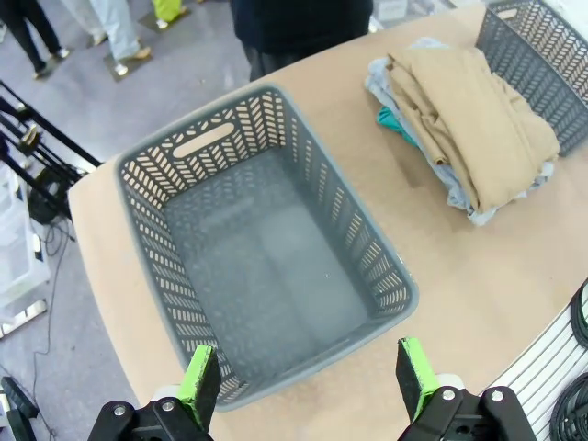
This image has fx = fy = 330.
(1) Based on this photo, what's the distance between the light blue denim bottoms near (460, 194) and pixel (277, 143)?
Solution: Roughly 265 millimeters
(2) Would you say the light blue denim bottoms near (460, 194) or pixel (185, 327) is farther from the camera?
Solution: The light blue denim bottoms near (460, 194)
(3) How far back from the lens is pixel (465, 119)?
Solution: Roughly 365 millimeters
(4) Where along the depth axis is pixel (33, 101), counting from the camera?
Solution: Roughly 1787 millimeters
(5) How far would I have to move to get from pixel (33, 101) to pixel (185, 327) in a straight line?
Solution: Roughly 2521 millimeters
